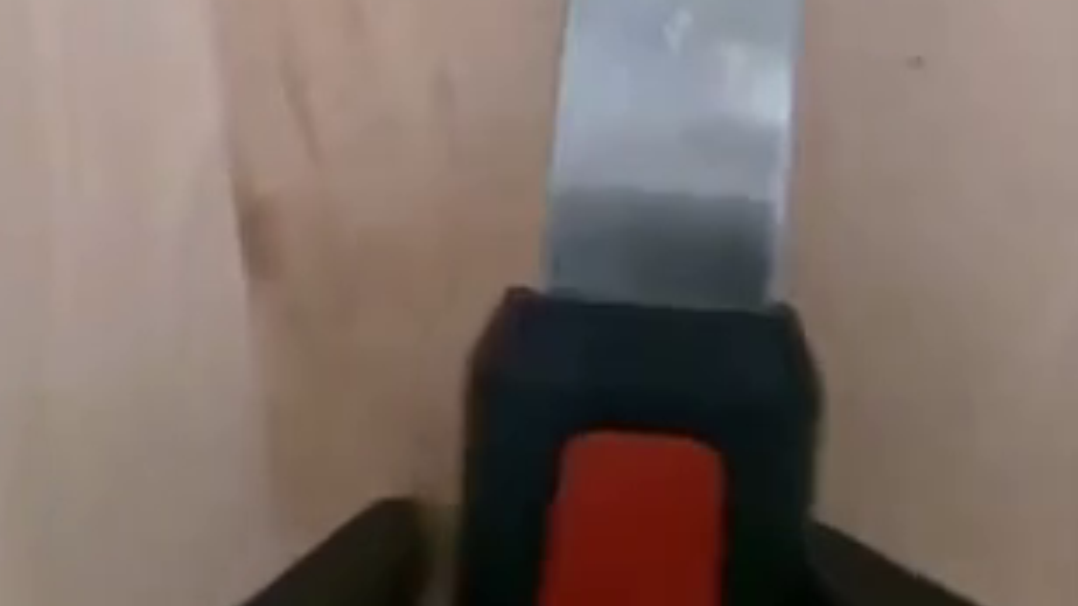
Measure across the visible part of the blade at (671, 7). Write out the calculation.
True size ≈ 1.7 cm
Opposite edges: (572, 0), (799, 18)
Size in the image = √((799 − 572)² + (18 − 0)²) = 228 px
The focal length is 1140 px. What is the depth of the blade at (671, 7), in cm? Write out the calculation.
Distance from the camera = focal length × true size / size in the image = 1140 × 1.7 / 228 = 8.5 cm
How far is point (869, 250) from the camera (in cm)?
10.1
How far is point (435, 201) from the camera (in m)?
0.100
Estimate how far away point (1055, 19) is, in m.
0.100
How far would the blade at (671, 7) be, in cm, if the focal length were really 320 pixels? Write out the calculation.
Distance from the camera = focal length × true size / size in the image = 320 × 1.7 / 228 = 2.4 cm
